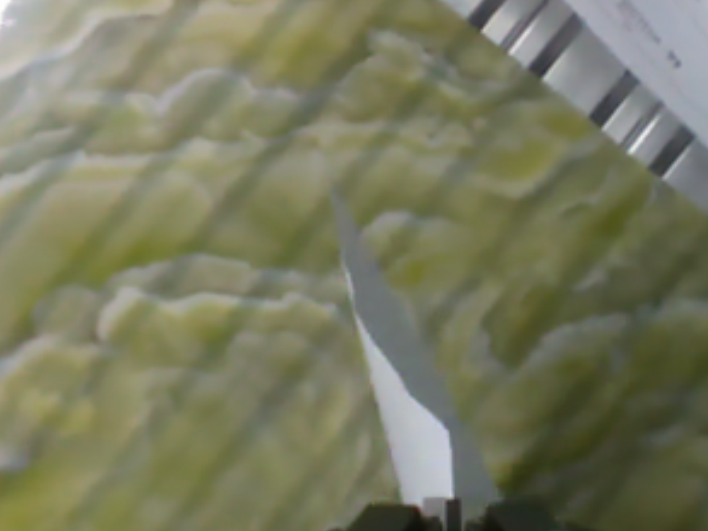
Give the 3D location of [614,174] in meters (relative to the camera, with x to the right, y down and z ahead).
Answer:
(0.130, -0.045, 0.534)

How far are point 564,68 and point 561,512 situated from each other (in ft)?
0.725

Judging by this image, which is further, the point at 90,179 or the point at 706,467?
the point at 90,179

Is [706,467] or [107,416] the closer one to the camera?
[706,467]

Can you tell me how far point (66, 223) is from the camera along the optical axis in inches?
22.27

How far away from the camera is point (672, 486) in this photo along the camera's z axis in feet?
1.740

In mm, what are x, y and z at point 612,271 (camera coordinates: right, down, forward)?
(129, 3, 534)

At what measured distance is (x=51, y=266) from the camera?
1.859 ft

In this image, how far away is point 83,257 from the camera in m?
0.565

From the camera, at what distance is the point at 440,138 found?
544 millimetres

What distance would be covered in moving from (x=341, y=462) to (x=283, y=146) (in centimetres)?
16.0

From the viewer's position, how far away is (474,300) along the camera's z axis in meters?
0.542

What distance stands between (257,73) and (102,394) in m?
0.177

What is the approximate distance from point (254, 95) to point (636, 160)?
0.195 meters

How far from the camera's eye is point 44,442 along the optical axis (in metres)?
0.567

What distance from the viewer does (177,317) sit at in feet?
1.834

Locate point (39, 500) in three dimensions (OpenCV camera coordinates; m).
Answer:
(-0.153, 0.116, 0.568)

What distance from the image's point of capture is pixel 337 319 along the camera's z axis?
0.549 meters

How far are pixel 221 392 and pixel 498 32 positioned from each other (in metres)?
0.227

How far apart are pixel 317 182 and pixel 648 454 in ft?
0.700
